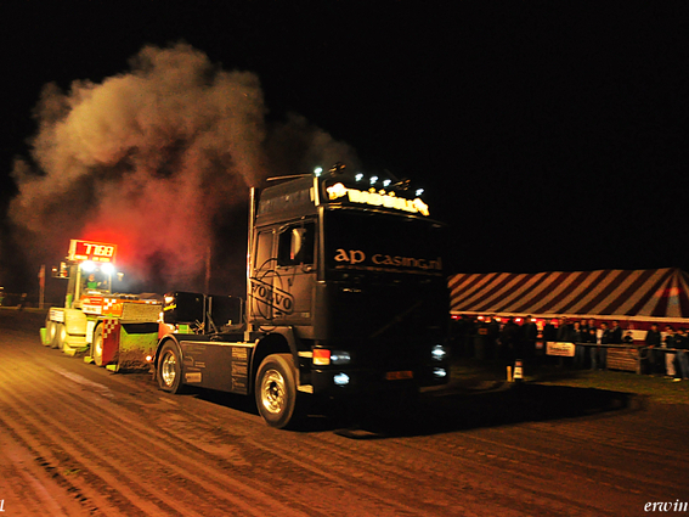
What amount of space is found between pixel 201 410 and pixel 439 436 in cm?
387

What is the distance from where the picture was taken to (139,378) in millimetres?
11977

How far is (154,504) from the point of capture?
4.26 meters

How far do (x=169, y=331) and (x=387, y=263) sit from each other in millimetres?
5606

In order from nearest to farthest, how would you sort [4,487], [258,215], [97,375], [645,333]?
[4,487] → [258,215] → [97,375] → [645,333]

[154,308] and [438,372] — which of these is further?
[154,308]

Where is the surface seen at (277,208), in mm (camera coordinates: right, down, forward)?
(-1019, -761, 8037)

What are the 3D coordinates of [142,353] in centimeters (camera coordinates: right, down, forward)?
(-486, 228, 1277)

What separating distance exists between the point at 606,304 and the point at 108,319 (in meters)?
14.8

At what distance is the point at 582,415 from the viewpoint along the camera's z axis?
8.70 m

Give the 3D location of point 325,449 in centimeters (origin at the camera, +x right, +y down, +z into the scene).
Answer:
(-23, 223, 615)

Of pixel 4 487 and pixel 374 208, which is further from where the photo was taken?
pixel 374 208

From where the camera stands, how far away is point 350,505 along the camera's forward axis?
431 cm

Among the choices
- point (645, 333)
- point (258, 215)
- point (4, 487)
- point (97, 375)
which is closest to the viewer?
point (4, 487)

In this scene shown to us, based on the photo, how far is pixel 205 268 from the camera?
2059cm

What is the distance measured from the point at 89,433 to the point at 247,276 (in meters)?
3.02

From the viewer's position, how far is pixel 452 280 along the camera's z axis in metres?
24.6

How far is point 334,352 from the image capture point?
6652 mm

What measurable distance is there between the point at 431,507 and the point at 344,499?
737 mm

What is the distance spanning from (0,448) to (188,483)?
8.49ft

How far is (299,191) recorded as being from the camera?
24.9 feet

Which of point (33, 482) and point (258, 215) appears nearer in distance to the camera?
point (33, 482)

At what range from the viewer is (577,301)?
17.9 m
